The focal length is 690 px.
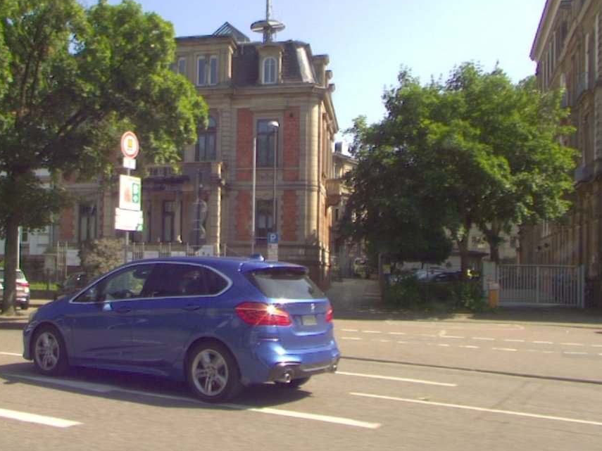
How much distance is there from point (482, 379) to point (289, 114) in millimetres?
28261

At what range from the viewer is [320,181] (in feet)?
124

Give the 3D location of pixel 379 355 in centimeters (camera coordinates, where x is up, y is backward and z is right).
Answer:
(-223, -1260, 136)

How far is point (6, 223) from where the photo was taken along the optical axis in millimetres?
19073

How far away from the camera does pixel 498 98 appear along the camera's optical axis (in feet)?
105

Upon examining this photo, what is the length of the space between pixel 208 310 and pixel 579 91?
37713 millimetres

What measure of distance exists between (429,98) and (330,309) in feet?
80.2

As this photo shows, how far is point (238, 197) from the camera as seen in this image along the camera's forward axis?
3732 cm

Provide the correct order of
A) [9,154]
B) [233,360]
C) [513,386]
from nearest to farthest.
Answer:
[233,360] → [513,386] → [9,154]

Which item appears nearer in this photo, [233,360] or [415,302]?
[233,360]

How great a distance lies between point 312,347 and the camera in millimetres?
7254

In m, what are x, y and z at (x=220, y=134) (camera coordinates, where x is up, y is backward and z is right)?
(4.76, -37.31, -4.37)

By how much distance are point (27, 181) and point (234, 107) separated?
21.3 meters

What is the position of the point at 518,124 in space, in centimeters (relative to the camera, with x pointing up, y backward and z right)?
(381, -2929, 844)

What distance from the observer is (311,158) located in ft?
122

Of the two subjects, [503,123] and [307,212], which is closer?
[503,123]

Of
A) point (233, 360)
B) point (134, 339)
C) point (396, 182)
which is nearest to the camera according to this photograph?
point (233, 360)

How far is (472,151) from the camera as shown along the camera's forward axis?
27922 mm

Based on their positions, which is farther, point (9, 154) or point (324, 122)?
point (324, 122)

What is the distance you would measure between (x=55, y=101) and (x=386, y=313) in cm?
1646

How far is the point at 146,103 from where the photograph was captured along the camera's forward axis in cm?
2091

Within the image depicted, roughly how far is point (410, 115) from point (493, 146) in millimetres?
3707

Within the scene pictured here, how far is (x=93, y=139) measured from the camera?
61.7 ft
